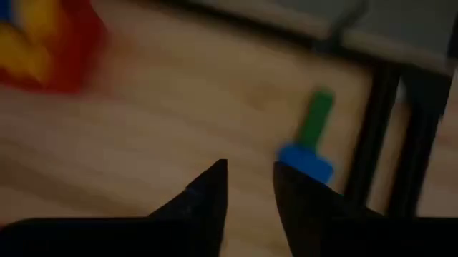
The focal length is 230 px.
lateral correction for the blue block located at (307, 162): right
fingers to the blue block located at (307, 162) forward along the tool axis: 13.1cm
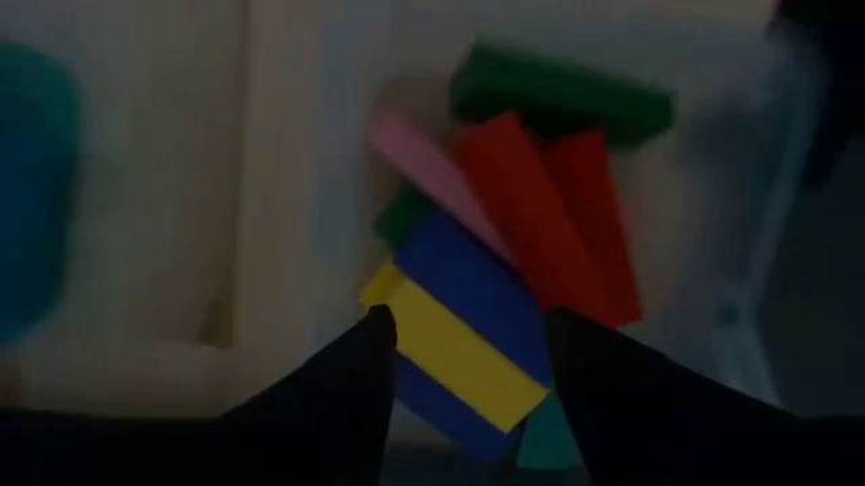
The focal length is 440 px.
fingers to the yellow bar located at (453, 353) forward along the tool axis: 4.3cm
